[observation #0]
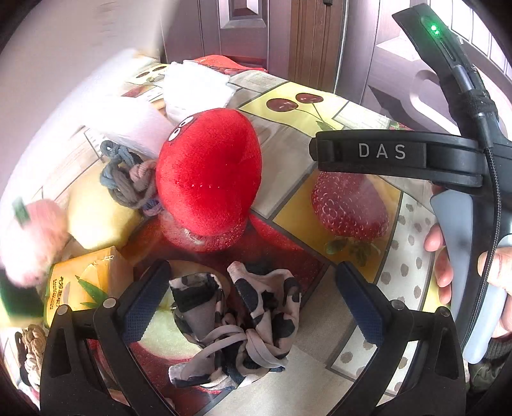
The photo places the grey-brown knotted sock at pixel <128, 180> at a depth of 9.8 centimetres.
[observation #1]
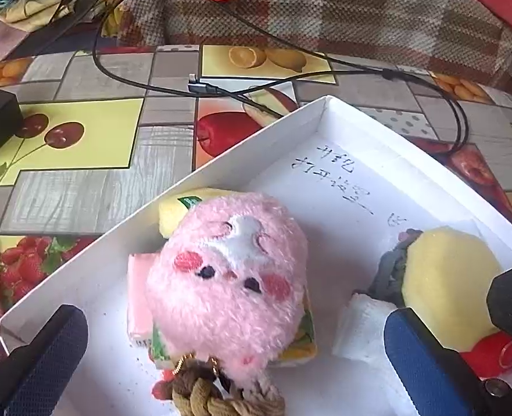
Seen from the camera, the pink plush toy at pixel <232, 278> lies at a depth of 12.0 centimetres.
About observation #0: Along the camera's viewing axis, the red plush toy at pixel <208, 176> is 8.0 centimetres out.
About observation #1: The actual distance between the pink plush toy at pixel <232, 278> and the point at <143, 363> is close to 10.6 centimetres.
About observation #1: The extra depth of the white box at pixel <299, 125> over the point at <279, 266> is 15.4 centimetres.
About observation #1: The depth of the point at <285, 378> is 18.8 centimetres.
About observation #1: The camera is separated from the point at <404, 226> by 26.6 centimetres.
